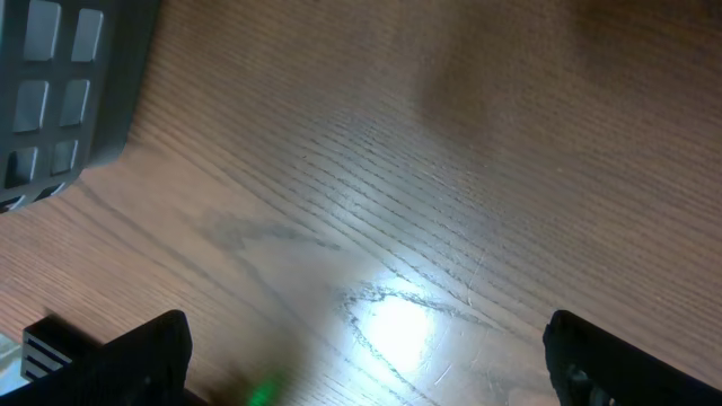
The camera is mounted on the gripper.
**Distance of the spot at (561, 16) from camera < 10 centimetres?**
No

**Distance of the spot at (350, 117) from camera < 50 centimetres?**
Yes

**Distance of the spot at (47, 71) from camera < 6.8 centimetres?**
No

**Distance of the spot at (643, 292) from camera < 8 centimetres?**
No

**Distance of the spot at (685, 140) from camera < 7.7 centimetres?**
No

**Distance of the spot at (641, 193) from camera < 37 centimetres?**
Yes

